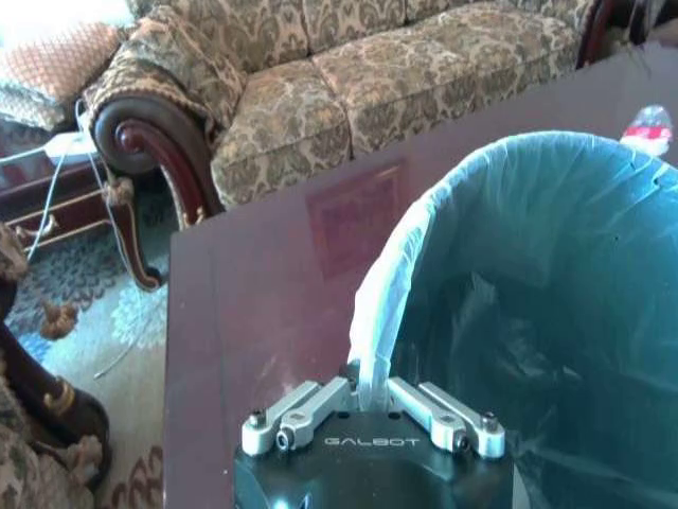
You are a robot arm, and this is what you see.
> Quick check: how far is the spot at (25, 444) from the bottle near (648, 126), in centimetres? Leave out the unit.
144.9
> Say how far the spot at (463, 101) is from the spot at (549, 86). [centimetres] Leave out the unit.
34.4
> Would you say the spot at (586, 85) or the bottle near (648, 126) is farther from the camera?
spot at (586, 85)
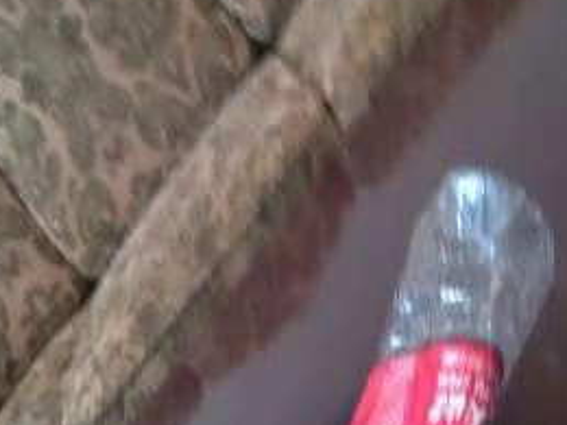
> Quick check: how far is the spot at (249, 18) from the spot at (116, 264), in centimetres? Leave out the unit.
45.4
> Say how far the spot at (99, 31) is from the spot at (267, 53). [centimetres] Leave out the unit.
34.4
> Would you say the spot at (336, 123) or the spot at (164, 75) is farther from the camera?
spot at (164, 75)
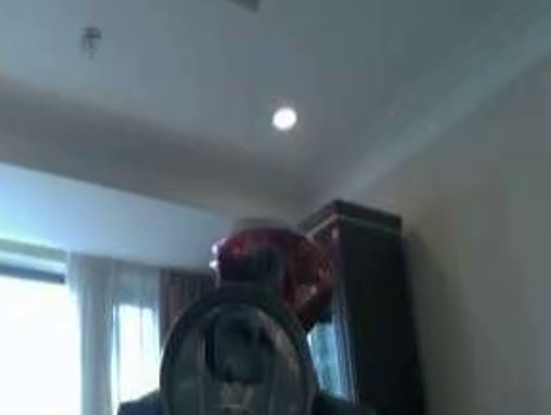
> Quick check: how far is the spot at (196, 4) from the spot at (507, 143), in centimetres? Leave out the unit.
134.1
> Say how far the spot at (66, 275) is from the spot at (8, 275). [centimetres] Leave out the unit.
37.8
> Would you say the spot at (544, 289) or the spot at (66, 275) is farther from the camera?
spot at (66, 275)
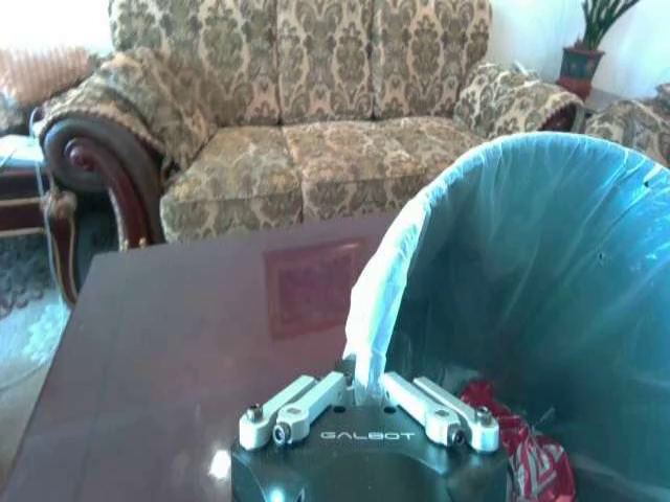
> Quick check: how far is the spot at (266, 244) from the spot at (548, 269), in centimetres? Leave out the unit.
75.9
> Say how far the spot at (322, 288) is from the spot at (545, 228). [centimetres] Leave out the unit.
58.0
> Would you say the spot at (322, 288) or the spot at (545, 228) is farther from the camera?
spot at (322, 288)
